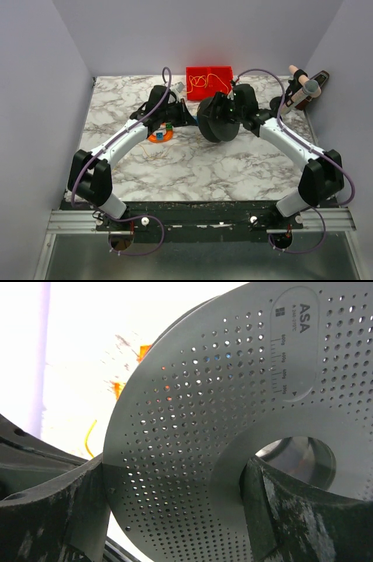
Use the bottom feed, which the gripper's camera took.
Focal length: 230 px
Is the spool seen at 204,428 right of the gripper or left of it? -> I'd say right.
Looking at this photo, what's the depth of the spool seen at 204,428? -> Around 10.4 centimeters.
